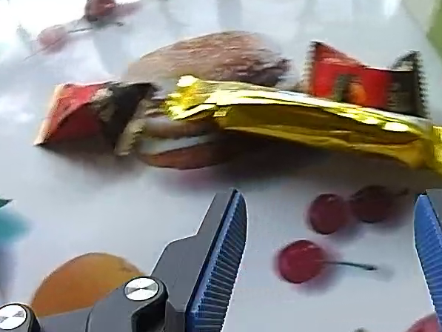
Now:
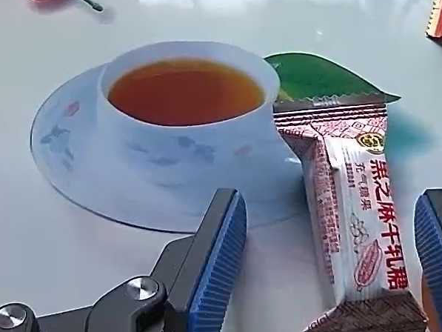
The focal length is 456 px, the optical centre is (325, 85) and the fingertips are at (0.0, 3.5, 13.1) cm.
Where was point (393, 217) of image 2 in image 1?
out of view
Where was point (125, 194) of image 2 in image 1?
out of view
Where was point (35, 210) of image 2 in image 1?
out of view
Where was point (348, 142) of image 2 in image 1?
out of view
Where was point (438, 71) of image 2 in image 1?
[41, 171]
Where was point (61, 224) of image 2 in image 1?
out of view
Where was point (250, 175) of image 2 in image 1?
out of view
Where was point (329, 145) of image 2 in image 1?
out of view
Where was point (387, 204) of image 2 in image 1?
out of view
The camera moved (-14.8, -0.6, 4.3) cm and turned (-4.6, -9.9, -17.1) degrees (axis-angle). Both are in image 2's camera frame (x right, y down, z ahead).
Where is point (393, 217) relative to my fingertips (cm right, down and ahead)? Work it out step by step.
Match in image 1: out of view, so can't triangulate
Depth ≈ 11.6 cm
Right of the camera ≈ 1.8 cm
Down from the camera ≈ 3.5 cm
From the fingertips = (right, down, depth) - fingertips = (1.8, 3.5, 11.6) - (0.0, 3.5, 13.1) = (1.8, 0.0, -1.5) cm
Between the fingers? yes
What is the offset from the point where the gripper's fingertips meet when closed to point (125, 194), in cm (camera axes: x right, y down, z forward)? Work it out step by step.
Match in image 1: out of view, so can't triangulate
Depth ≈ 12.3 cm
Right of the camera ≈ -5.9 cm
Down from the camera ≈ 3.2 cm
From the fingertips = (right, down, depth) - fingertips = (-5.9, 3.2, 12.3) - (0.0, 3.5, 13.1) = (-5.9, -0.3, -0.8) cm
Between the fingers? no
